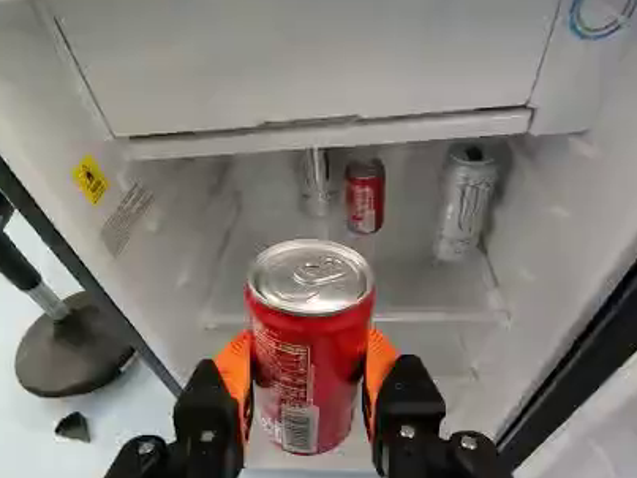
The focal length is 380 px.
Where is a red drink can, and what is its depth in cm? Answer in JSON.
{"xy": [299, 364], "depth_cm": 13.0}
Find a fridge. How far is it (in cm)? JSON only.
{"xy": [607, 45], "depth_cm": 24.9}
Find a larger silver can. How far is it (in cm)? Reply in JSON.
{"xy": [468, 178], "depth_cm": 43.0}
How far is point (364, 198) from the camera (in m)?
0.536
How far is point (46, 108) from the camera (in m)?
0.258
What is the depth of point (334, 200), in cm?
61.5
